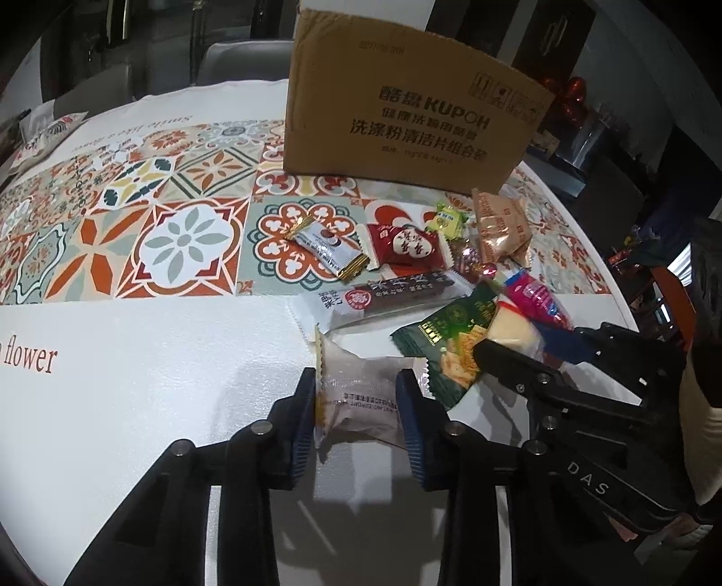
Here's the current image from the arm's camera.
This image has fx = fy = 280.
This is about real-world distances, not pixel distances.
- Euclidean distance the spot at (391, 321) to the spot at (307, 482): 4 in
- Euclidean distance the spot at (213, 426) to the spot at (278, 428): 2 in
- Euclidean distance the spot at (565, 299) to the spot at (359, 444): 9 in
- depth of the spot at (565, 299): 9 in
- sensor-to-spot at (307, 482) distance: 4 in
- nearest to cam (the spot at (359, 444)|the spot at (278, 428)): The spot at (278, 428)
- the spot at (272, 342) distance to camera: 6 in
